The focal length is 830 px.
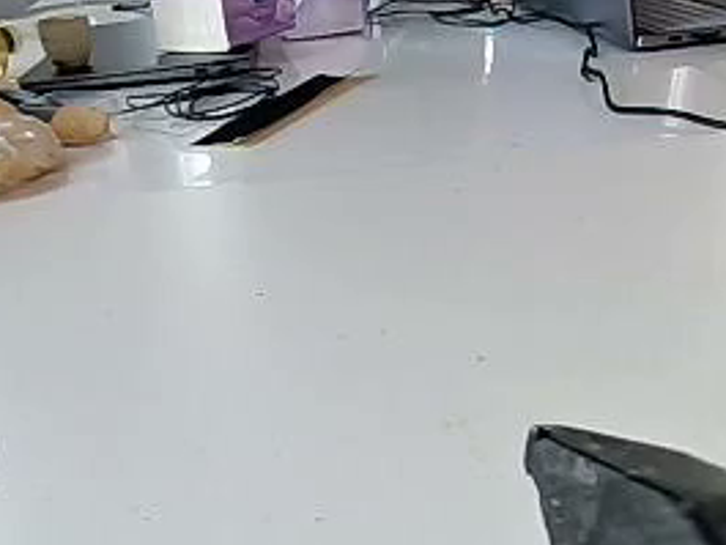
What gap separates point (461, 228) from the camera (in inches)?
18.69

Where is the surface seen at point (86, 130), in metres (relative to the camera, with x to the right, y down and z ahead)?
(-0.230, -0.119, 0.688)

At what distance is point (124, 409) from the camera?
313 millimetres

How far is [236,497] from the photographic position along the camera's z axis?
26.1cm

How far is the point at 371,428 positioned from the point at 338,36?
82.1 centimetres

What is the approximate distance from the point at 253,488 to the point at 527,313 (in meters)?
0.163

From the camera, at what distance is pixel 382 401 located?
0.315 m

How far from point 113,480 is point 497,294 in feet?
0.659

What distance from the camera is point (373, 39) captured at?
40.98 inches

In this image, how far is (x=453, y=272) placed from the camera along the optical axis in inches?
16.59

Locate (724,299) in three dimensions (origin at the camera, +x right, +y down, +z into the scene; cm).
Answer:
(14.8, 1.4, 37.8)

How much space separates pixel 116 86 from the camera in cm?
87.1

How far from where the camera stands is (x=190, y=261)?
1.490 ft

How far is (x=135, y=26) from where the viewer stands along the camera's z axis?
0.951m

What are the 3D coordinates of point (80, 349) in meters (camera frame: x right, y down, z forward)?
(-0.127, 0.034, 0.360)
